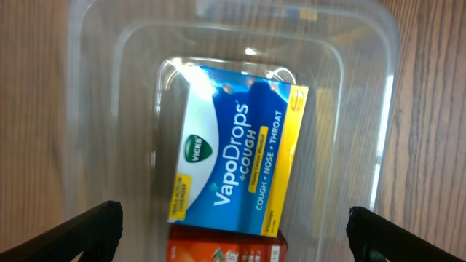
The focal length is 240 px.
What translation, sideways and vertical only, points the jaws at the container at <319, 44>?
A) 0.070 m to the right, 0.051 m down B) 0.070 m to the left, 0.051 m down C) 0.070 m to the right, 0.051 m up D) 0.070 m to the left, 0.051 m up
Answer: C
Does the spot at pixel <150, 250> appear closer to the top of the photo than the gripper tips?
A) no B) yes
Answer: A
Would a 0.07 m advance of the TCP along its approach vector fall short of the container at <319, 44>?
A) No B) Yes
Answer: B
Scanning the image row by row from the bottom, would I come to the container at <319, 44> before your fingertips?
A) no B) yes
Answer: A
